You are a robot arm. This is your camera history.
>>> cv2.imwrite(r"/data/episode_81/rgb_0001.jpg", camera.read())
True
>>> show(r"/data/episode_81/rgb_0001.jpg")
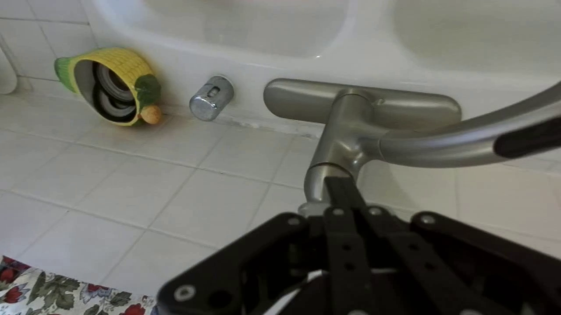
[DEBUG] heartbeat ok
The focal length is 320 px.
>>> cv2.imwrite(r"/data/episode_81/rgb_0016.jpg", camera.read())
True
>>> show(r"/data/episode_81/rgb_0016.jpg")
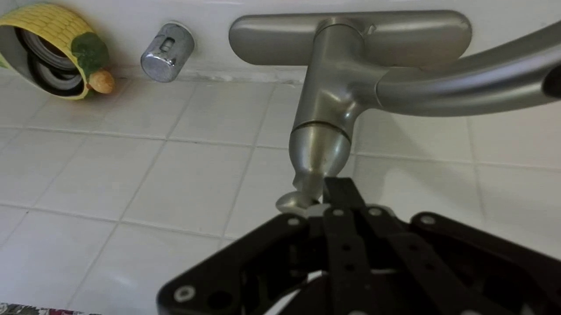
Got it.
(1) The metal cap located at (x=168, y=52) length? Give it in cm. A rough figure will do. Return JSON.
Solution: {"answer_cm": 8}
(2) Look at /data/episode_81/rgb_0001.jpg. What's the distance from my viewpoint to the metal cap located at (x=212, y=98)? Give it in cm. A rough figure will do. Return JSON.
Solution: {"answer_cm": 44}
